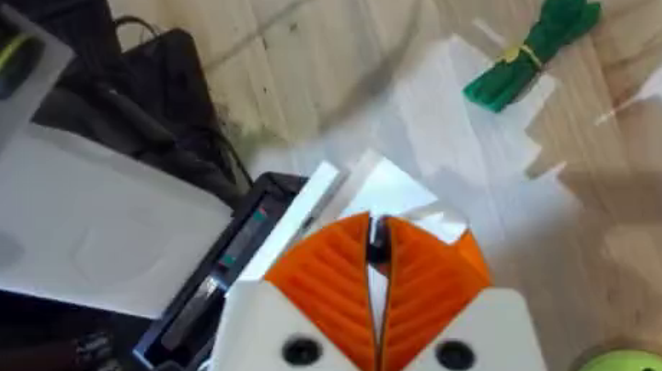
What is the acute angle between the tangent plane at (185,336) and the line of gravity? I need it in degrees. 39°.
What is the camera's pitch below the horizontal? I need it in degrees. 69°.
